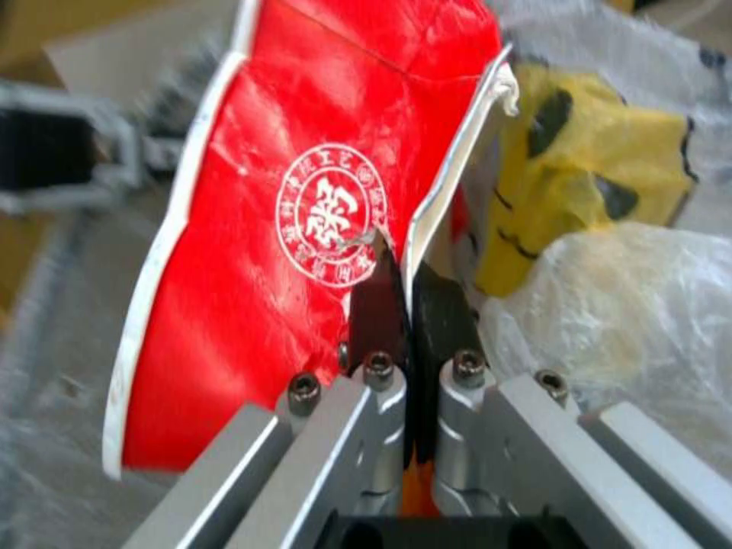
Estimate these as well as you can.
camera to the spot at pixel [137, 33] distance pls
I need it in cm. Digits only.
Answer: 35.9
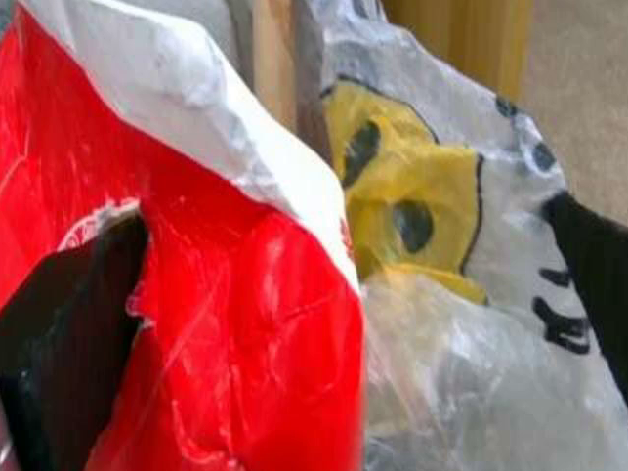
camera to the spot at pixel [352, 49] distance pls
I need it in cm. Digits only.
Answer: 13.7
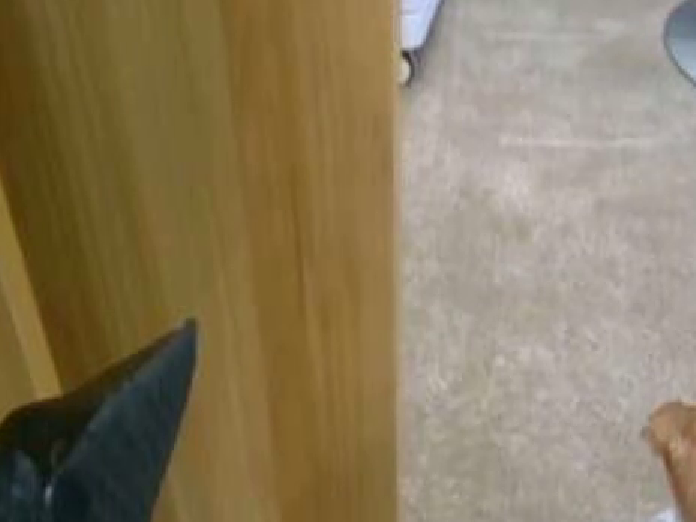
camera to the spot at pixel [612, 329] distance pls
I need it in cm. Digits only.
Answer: 85.0
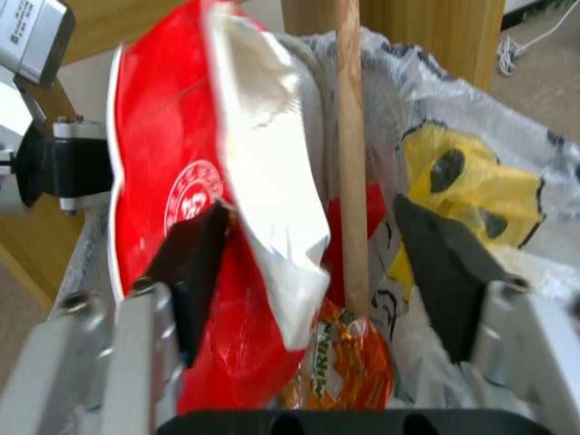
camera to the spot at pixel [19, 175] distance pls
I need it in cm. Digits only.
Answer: 16.1
